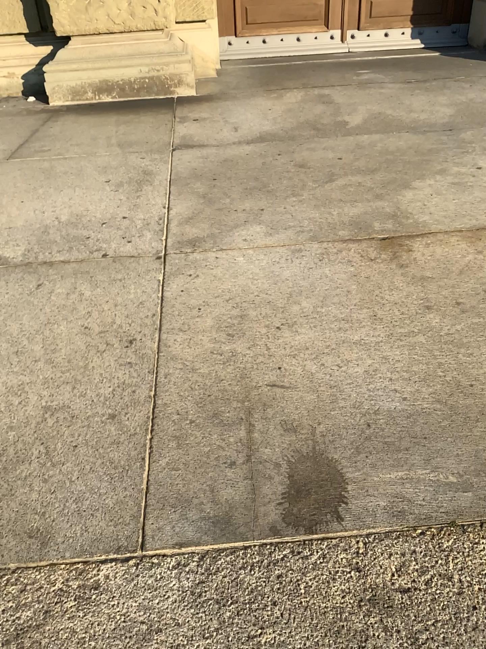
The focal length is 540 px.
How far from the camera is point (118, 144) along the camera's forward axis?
3.61 metres

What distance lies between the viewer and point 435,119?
381cm

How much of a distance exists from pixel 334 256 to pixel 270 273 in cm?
29

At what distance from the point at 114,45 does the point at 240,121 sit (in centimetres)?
139

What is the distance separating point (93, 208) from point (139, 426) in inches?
62.7

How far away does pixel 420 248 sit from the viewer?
2254 millimetres

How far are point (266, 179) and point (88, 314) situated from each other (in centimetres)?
142

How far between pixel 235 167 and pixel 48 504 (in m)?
2.32

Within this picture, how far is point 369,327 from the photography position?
1822 mm

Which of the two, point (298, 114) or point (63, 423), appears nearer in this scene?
point (63, 423)

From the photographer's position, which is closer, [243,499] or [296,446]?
[243,499]

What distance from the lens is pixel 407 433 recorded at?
142 cm

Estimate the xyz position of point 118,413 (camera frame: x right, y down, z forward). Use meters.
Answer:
(-0.35, 0.27, 1.54)

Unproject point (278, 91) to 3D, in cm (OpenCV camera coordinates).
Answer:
(33, -201, 478)

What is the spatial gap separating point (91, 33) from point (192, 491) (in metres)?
4.29

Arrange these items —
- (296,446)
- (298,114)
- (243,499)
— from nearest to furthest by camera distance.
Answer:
1. (243,499)
2. (296,446)
3. (298,114)

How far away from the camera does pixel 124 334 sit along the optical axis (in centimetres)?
185

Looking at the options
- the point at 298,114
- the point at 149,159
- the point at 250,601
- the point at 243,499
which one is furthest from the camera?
the point at 298,114

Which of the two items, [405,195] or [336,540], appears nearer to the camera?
[336,540]

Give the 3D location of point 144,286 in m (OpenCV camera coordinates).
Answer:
(-0.38, -0.12, 2.11)

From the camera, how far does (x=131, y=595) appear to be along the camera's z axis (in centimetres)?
110

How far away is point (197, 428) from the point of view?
1.48m

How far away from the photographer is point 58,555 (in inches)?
46.3
